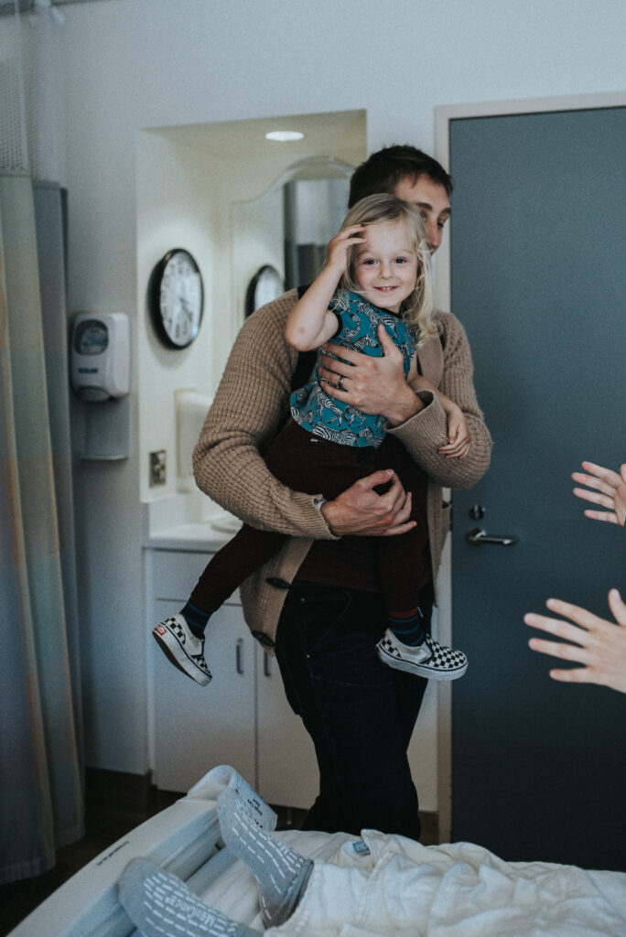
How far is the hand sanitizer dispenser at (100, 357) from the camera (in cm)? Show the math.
Endpoints: (99, 313), (99, 402)
Actual size ≈ 27.9 cm
Size in the image = 402 − 313 = 89 px
Focal length ≈ 840 px
Distance from the camera = focal length × actual size / size in the image = 840 × 27.9 / 89 = 263.3 cm
